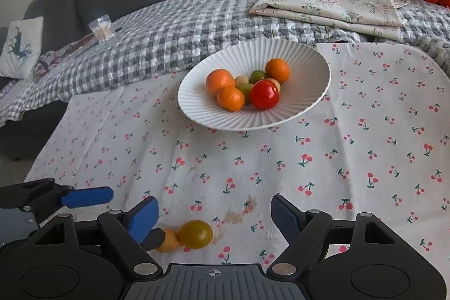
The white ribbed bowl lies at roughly 29.1cm from the camera.
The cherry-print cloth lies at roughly 22.0cm from the camera.
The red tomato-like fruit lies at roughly 28.5cm from the camera.
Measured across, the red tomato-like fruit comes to 3.8cm.
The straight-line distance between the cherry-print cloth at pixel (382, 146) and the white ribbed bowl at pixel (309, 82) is 12.8cm.
